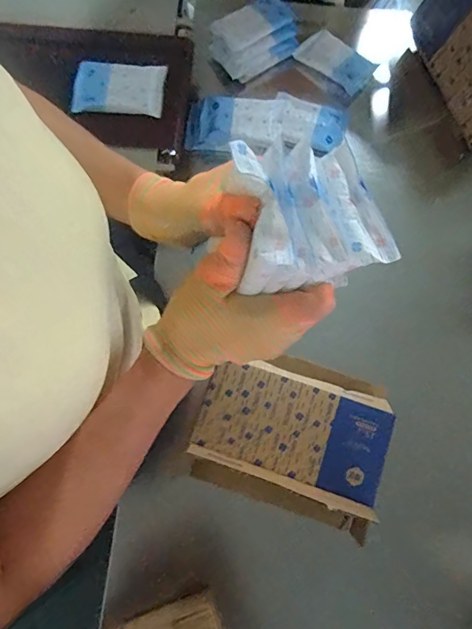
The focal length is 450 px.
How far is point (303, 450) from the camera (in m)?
0.564
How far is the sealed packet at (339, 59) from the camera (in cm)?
79.6
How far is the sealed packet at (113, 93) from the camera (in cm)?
67.1
